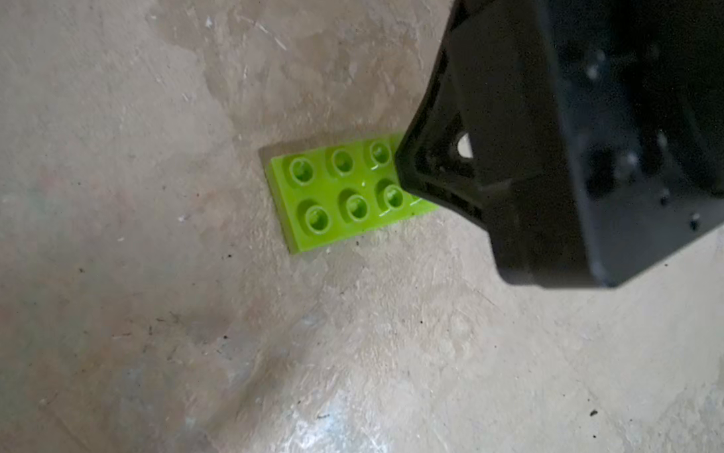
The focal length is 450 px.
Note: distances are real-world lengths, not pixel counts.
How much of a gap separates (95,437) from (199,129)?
94 millimetres

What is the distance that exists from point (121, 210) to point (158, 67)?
4.7 centimetres

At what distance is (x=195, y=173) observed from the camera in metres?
0.15

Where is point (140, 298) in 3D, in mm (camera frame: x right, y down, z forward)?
(-68, 21, 136)

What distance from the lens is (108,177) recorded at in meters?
0.14

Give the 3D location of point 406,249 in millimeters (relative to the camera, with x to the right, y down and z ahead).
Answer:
(18, 10, 182)

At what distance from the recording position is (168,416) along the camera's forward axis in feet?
0.43

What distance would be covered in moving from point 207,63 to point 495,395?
167 mm

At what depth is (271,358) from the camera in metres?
0.15

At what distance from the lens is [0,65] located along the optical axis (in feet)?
0.44

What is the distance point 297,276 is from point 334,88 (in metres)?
0.07

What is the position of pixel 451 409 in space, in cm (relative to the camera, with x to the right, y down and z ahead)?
(3.7, 7.1, 17.6)

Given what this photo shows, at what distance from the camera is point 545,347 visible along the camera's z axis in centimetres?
20.5

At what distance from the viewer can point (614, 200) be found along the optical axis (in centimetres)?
6.8

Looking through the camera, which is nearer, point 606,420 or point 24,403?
point 24,403

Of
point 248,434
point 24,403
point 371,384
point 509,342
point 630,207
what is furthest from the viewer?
point 509,342

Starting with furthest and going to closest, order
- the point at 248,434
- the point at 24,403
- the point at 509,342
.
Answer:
1. the point at 509,342
2. the point at 248,434
3. the point at 24,403

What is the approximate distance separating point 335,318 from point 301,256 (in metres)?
0.03

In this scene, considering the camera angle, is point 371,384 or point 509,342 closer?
point 371,384

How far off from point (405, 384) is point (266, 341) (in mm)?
57

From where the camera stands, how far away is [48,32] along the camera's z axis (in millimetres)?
142

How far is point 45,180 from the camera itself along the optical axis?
13.3 cm
